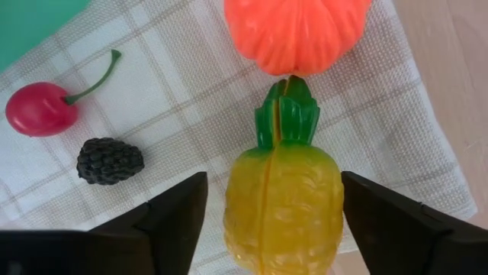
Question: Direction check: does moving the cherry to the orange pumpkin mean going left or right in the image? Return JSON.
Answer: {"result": "right"}

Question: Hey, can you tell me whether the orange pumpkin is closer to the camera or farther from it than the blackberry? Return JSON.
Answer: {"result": "closer"}

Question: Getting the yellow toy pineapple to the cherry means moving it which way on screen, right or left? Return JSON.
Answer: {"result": "left"}

